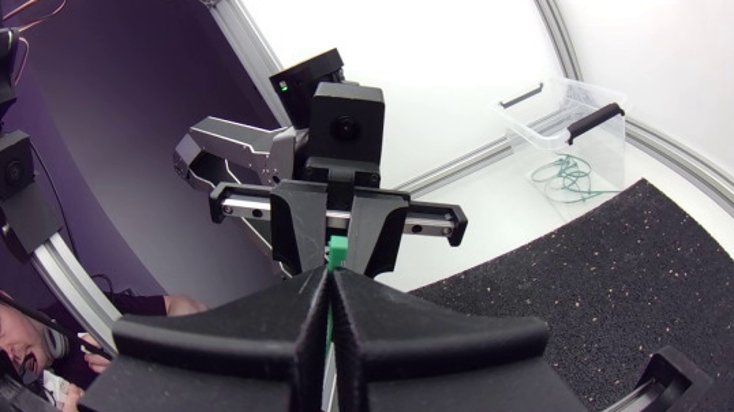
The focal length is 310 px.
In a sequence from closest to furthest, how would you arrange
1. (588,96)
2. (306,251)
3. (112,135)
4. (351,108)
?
(306,251) → (351,108) → (588,96) → (112,135)

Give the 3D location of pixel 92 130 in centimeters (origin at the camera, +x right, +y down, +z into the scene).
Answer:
(-131.5, -35.3, 102.3)

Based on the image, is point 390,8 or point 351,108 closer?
point 351,108

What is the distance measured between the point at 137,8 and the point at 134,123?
0.979 metres

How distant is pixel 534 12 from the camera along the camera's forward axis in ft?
1.989

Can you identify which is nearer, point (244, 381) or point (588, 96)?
point (244, 381)

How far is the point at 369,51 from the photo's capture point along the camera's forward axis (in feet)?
2.264

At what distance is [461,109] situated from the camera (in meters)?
0.747

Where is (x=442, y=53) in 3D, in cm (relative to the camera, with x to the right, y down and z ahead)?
(19.5, -36.9, 68.4)

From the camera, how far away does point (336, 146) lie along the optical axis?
189 mm

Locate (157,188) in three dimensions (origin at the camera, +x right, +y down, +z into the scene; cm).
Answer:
(-109.2, -7.9, 135.9)

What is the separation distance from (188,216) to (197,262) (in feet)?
0.876

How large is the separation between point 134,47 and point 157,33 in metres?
0.316

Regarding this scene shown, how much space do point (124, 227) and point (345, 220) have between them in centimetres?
143.7

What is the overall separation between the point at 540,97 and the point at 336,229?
64.0 centimetres

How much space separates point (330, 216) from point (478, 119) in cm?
69.4

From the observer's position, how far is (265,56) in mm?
672

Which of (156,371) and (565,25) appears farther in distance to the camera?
(565,25)

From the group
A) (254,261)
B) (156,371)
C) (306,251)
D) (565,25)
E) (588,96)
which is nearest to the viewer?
(156,371)

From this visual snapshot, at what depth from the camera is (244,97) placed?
2508mm

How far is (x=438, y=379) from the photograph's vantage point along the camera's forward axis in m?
0.042

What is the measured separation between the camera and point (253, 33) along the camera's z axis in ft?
2.104

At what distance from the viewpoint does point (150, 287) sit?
3.956 feet
